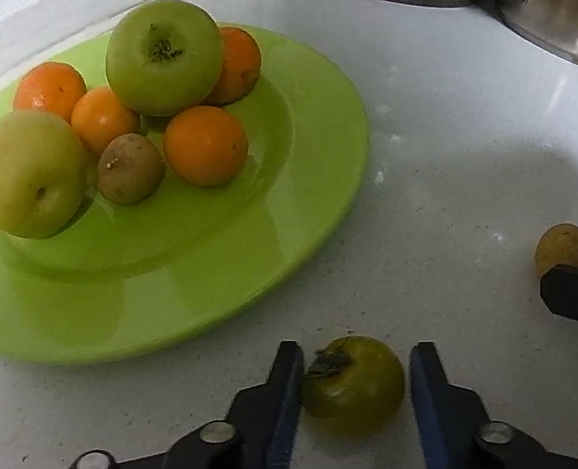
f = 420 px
Who's farther from the camera here, pixel (327, 186) or pixel (552, 25)?
1. pixel (552, 25) 2. pixel (327, 186)
-> 1. pixel (552, 25)
please estimate depth for pixel (400, 396)
1. 7 cm 2. 11 cm
-> 2. 11 cm
What distance is pixel (72, 373) from the camera at?
1. 125 cm 2. 13 cm 3. 58 cm 4. 27 cm
-> 2. 13 cm
Compute the depth of pixel (285, 290) in camera coordinates.
1. 27 cm 2. 15 cm 3. 48 cm
-> 2. 15 cm
